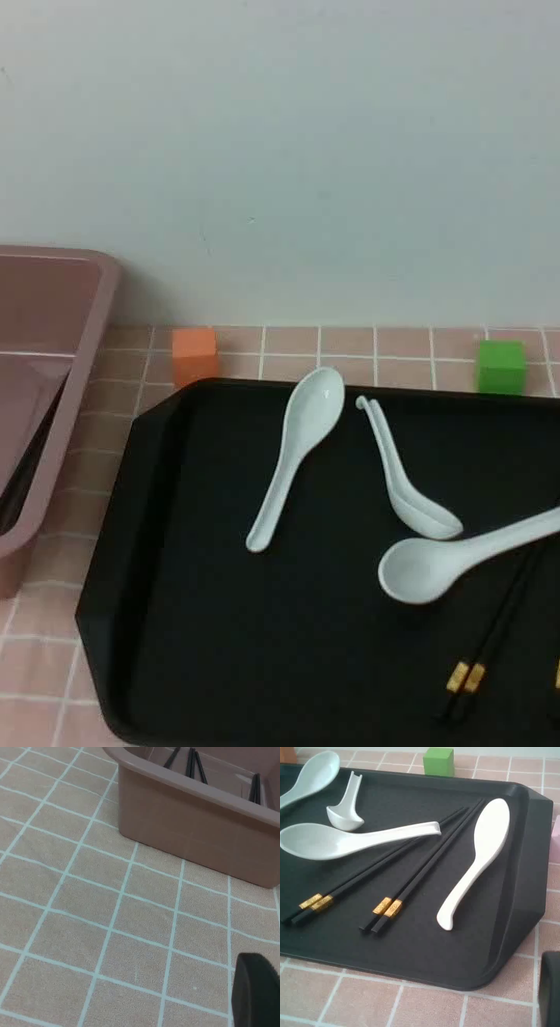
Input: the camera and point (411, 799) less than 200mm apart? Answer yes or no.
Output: No
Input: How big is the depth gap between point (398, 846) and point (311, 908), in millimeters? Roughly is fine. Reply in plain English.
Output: Relative to the camera, point (398, 846) is deeper than point (311, 908) by 57mm.
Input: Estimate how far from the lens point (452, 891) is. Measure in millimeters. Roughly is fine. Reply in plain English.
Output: Seen from the camera, point (452, 891) lies at a depth of 311mm.
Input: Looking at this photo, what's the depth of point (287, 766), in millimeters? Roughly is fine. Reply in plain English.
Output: Seen from the camera, point (287, 766) lies at a depth of 512mm.
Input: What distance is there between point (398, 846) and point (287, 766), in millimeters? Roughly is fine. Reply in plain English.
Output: The 3D distance between point (398, 846) and point (287, 766) comes to 241mm.
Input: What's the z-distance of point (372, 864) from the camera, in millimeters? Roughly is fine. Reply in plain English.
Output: The camera is separated from point (372, 864) by 366mm.
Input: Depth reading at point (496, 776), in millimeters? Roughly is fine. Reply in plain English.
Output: Point (496, 776) appears at a camera distance of 500mm.
